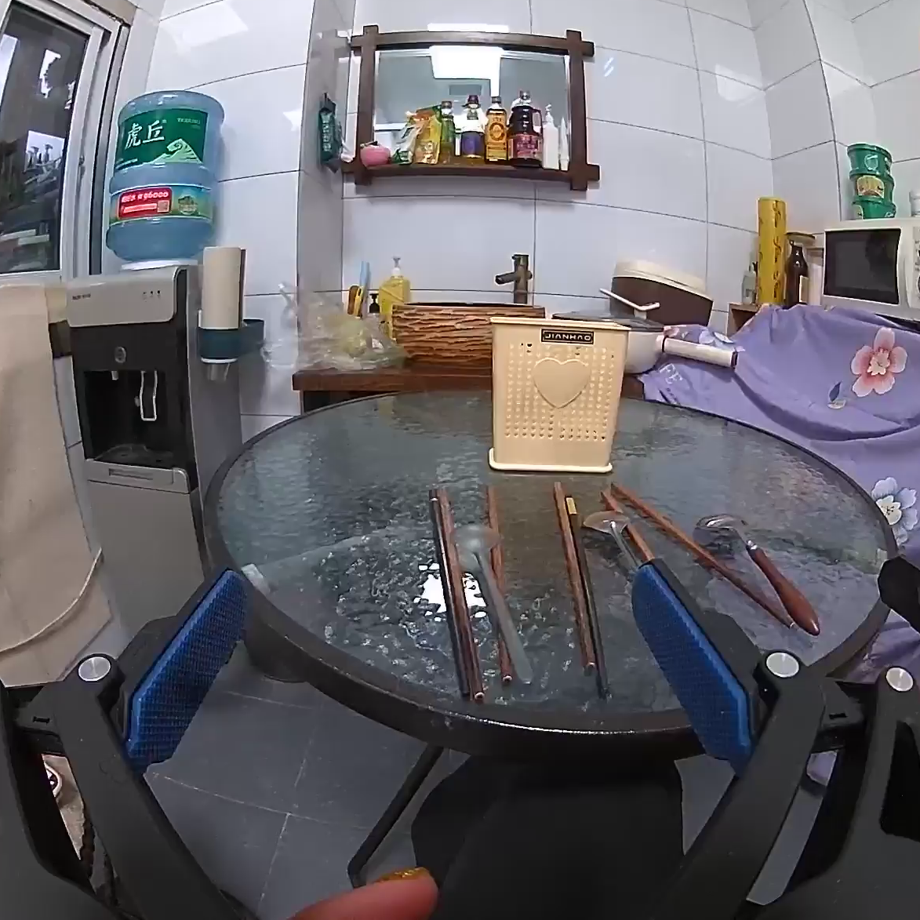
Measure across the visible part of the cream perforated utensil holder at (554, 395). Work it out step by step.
Real span ≈ 13.2 cm
Edges: (493, 393), (619, 398)
Apparent span = √((619 - 493)² + (398 - 393)²) = 126 px
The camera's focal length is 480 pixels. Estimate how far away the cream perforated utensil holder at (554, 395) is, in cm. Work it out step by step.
Depth = focal length × real span / apparent span = 480 × 13.2 / 126 = 50.3 cm
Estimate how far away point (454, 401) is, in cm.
80.4
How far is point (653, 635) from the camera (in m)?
0.094
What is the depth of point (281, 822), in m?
0.636
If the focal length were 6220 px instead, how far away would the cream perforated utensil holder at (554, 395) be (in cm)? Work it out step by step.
Depth = focal length × real span / apparent span = 6220 × 13.2 / 126 = 651.6 cm
